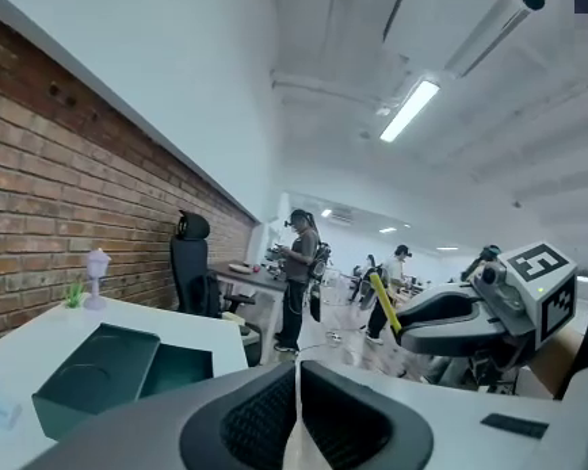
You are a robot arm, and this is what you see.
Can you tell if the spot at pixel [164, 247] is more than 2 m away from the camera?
No
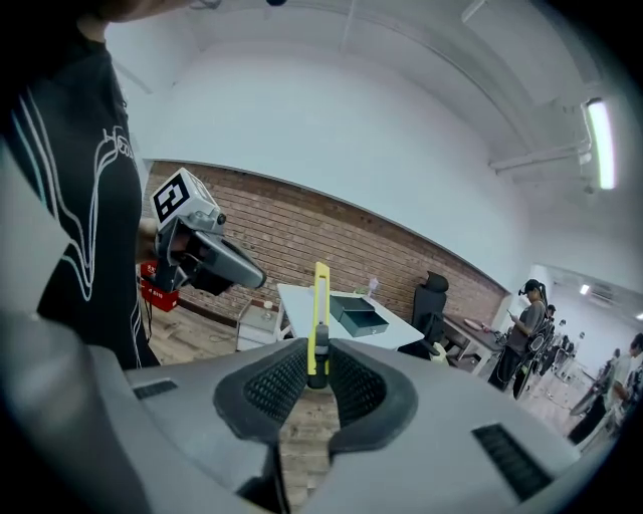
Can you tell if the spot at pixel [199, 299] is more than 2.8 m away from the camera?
No
